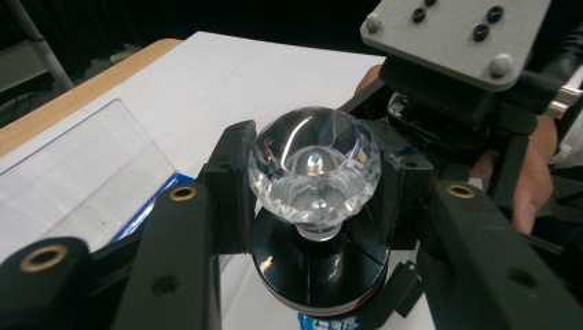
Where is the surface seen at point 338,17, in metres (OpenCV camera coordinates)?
(0.119, -0.377, 0.756)

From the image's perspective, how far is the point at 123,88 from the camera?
1.446ft

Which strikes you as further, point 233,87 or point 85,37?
point 85,37

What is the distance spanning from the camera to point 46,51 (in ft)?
4.618

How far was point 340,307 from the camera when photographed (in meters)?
0.095

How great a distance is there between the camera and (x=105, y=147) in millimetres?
245

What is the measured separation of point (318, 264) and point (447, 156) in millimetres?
87

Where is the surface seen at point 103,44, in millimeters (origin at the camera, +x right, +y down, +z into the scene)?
(-1235, -794, 1944)

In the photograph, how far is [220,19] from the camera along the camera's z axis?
38.86 inches

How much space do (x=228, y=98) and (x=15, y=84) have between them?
5.365 feet

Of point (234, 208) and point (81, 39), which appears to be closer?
point (234, 208)

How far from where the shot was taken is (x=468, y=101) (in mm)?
103

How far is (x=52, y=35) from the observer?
1.642m

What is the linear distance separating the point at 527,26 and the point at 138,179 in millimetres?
321

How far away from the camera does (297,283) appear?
0.099 metres

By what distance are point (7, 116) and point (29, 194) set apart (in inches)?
74.01

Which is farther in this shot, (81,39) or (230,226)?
(81,39)
